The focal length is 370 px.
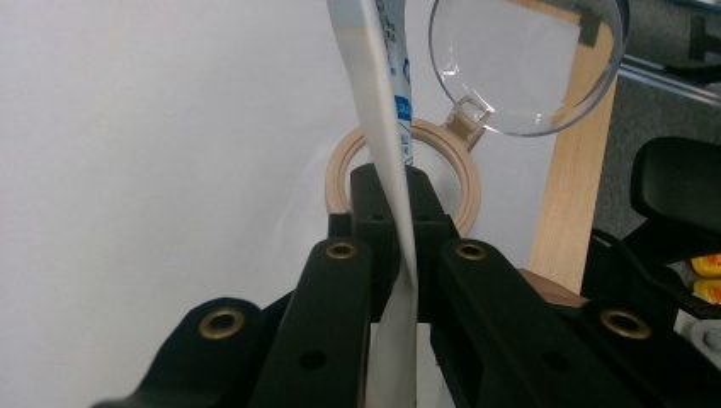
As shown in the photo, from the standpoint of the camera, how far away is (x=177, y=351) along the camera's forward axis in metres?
0.055

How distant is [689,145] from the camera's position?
0.352 m

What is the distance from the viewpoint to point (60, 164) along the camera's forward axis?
280 millimetres

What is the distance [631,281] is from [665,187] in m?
0.106

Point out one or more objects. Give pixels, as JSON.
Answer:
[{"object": "thin pouch", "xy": [386, 102]}]

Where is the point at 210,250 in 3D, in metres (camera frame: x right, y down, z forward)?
(-0.108, 0.033, 0.264)

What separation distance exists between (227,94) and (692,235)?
1.426 feet

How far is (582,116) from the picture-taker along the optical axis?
0.481ft

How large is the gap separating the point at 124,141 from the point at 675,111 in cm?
144.5

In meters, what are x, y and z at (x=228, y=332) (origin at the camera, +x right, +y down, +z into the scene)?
(-0.021, 0.021, 0.059)

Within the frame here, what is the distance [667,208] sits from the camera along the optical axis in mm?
332

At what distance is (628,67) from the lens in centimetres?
116.3

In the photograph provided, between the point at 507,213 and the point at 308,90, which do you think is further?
the point at 308,90

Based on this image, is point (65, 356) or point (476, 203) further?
point (65, 356)

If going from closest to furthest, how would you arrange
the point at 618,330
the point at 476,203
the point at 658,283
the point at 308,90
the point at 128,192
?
the point at 618,330 < the point at 476,203 < the point at 128,192 < the point at 308,90 < the point at 658,283

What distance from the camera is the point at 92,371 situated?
0.767ft

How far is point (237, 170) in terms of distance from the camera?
0.285 meters

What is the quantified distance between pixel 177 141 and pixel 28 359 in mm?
173
